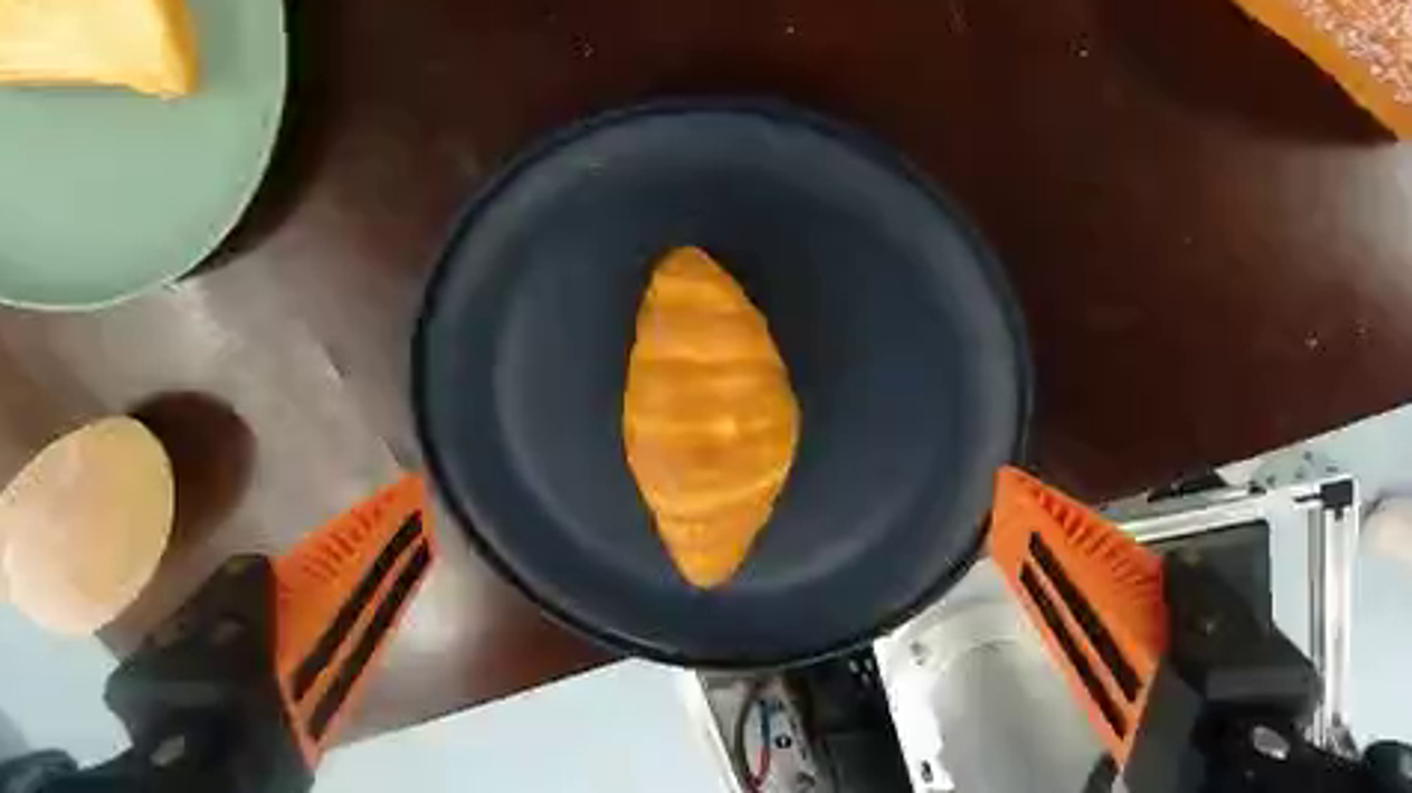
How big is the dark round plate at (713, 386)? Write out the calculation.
Physical span ≈ 25.2 cm
Endpoints: (414, 386), (1027, 386)
Span in pixels = 1027 − 414 = 613 px
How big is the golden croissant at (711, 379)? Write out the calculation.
Physical span ≈ 12.6 cm
Endpoints: (711, 259), (711, 586)
Span in pixels = 586 − 259 = 327 px
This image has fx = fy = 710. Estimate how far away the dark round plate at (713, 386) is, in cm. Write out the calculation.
Distance from the camera = focal length × physical span ÷ span in pixels = 710 × 25.2 ÷ 613 = 29.2 cm
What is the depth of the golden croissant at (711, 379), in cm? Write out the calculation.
Distance from the camera = focal length × physical span ÷ span in pixels = 710 × 12.6 ÷ 327 = 27.4 cm
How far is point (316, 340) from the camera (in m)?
0.322
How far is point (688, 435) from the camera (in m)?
0.250
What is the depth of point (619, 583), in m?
0.320
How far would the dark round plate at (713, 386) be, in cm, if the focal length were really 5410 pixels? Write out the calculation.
Distance from the camera = focal length × physical span ÷ span in pixels = 5410 × 25.2 ÷ 613 = 222.4 cm
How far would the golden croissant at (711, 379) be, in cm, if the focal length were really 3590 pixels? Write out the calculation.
Distance from the camera = focal length × physical span ÷ span in pixels = 3590 × 12.6 ÷ 327 = 138.3 cm
